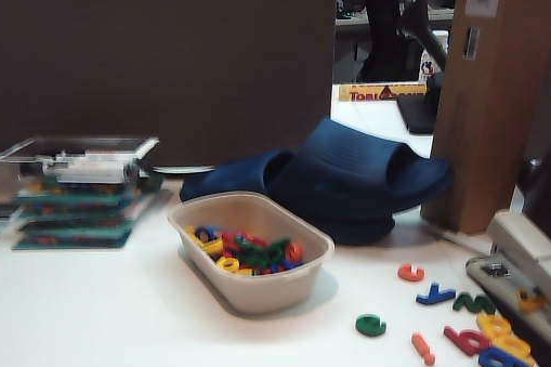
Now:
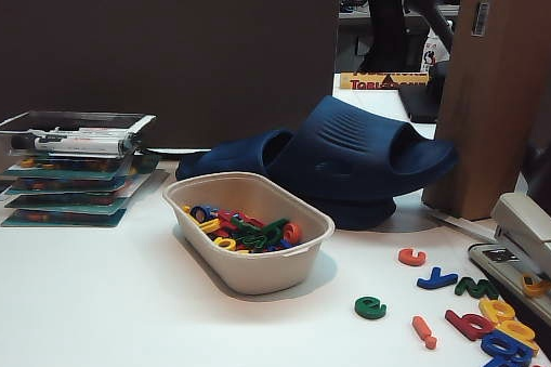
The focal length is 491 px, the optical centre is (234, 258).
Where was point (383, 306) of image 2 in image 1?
[383, 324]
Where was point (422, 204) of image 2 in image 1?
[421, 218]
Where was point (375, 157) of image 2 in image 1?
[372, 178]
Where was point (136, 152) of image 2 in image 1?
[141, 173]
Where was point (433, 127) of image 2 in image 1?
[430, 140]
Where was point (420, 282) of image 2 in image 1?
[419, 298]
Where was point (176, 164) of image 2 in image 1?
[180, 183]
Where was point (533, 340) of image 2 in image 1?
[528, 355]
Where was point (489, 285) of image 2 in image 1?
[486, 300]
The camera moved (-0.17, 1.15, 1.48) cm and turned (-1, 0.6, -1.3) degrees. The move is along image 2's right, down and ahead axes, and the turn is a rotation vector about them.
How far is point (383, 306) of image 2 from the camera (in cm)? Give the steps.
Same point in image 1: (383, 324)
Lens distortion: small
Corrected for the turn = (383, 324) rotated by (1, -0.6, 1.3) degrees = (376, 318)
Parallax in y = 318 - 306 = 12 px
Pixels from centre = 318 - 258 = 60 px
Depth = (focal length · move down - pixels from centre · move ahead) / parallax = (491 · 1.15 - 60 · 1.48) / 12 = (564.65 - 88.8) / 12 = 475.85 / 12 = 39.7 cm
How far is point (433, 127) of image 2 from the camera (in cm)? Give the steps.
Same point in image 1: (430, 140)
Lens distortion: small
Corrected for the turn = (430, 140) rotated by (1, -0.6, 1.3) degrees = (428, 136)
Parallax in y = 136 - 127 = 9 px, too small to triangulate
Depth ≈ 87.0 cm
